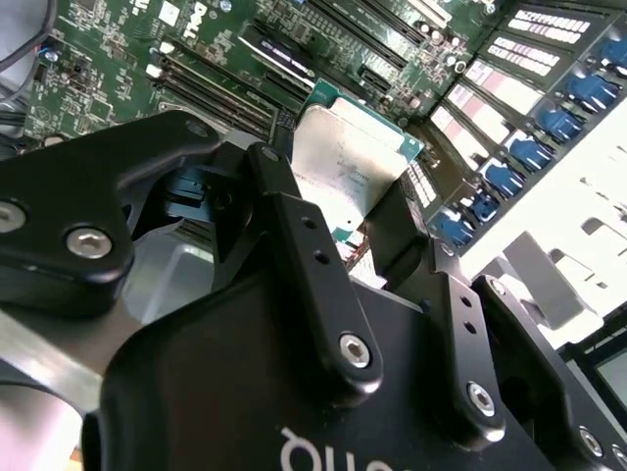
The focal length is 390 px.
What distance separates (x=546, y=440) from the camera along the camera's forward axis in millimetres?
90

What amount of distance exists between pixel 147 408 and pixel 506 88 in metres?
0.270

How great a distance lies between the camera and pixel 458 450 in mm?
71

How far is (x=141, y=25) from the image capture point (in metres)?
0.284

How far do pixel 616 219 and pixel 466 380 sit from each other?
439 mm

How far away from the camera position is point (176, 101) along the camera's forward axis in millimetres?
316

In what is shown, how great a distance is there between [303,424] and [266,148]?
0.079m

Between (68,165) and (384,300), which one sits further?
(384,300)

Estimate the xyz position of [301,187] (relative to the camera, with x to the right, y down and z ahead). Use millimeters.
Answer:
(-4, -18, 154)

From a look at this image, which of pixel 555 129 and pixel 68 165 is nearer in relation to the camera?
pixel 68 165

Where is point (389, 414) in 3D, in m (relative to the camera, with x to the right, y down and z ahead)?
(0.014, 0.032, 0.070)

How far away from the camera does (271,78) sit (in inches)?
12.05

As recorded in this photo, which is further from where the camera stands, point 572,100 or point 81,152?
point 572,100

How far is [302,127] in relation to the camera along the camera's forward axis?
140 mm

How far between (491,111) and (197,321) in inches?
9.82

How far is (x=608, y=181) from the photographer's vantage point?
378 mm

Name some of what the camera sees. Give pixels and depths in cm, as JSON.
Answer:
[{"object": "cpu", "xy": [351, 165], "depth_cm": 14.9}]

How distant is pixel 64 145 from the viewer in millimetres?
78
